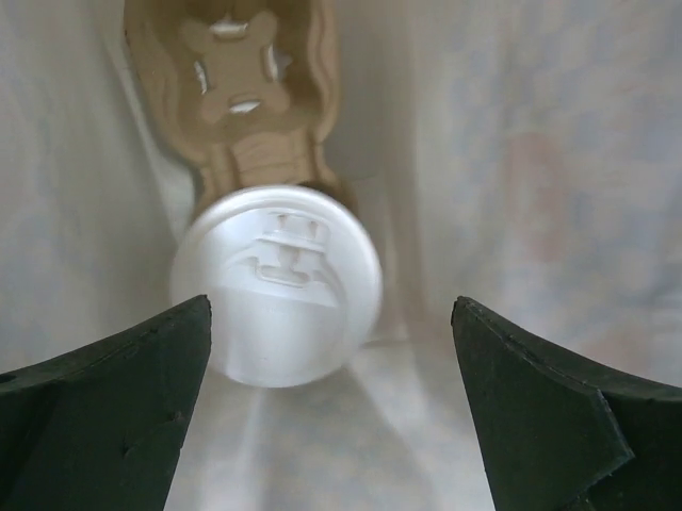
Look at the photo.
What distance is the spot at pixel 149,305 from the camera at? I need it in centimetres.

Approximately 28.4cm.

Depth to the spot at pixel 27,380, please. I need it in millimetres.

About 73mm from the camera.

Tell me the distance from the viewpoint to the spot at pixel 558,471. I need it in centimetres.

7.6cm or so.

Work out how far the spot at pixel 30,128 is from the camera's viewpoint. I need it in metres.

About 0.234m from the camera.

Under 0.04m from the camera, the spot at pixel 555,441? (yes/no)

No

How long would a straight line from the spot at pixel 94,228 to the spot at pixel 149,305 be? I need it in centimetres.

About 6.1cm.

